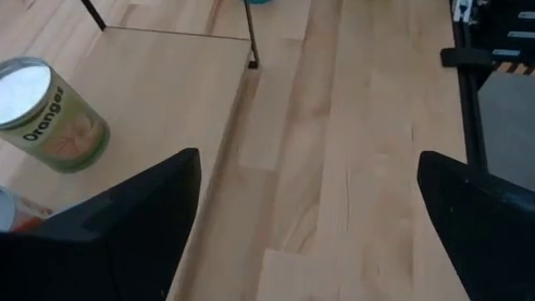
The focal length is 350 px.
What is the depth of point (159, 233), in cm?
7.7
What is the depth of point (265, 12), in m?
0.518
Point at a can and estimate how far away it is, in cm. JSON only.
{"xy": [25, 104], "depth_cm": 27.4}
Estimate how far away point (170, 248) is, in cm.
8.4
